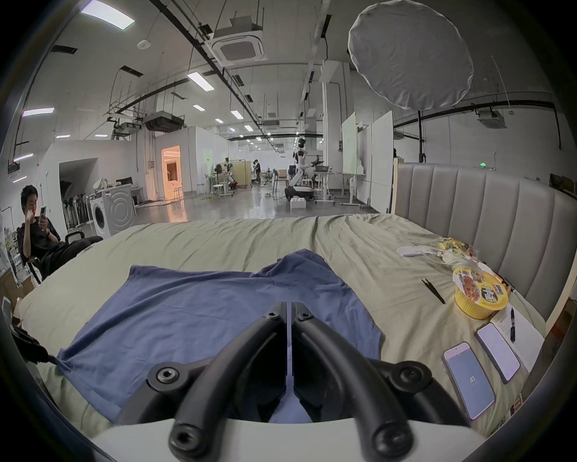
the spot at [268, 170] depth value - 682 cm
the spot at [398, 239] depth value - 64 cm
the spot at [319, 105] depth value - 570 cm
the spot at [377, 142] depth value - 263 cm
